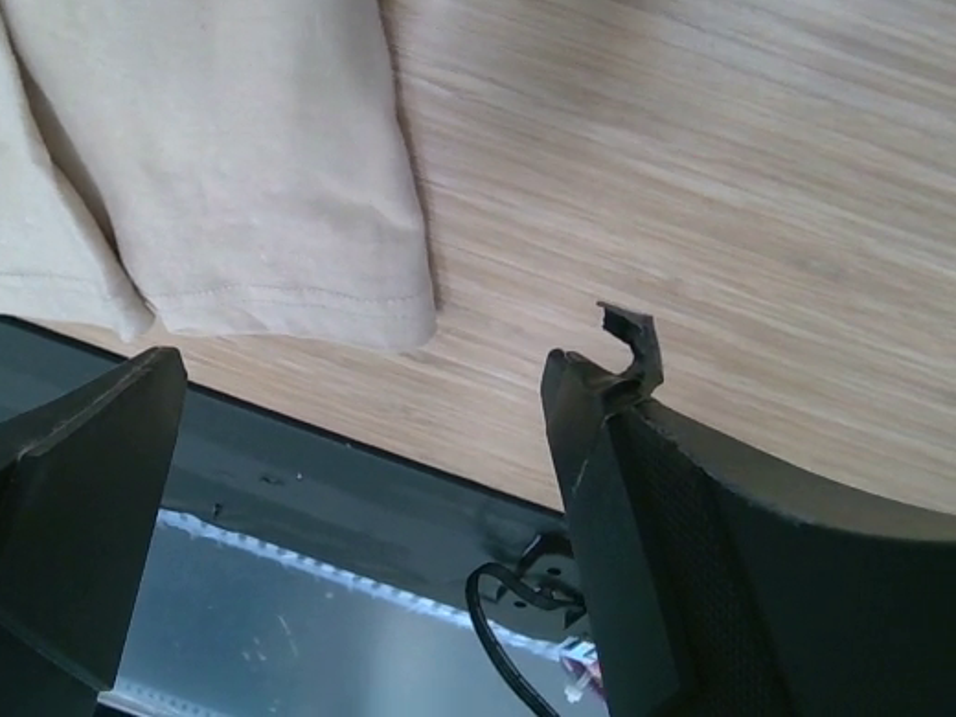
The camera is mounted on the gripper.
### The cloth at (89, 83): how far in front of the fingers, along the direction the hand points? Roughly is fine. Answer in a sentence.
Looking down the gripper's axis, the fingertips are behind the cloth by 99 millimeters.

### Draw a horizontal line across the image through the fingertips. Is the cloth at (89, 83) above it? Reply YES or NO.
YES.

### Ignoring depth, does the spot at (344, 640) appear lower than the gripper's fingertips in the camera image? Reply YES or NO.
YES.

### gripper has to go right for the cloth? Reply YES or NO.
NO.

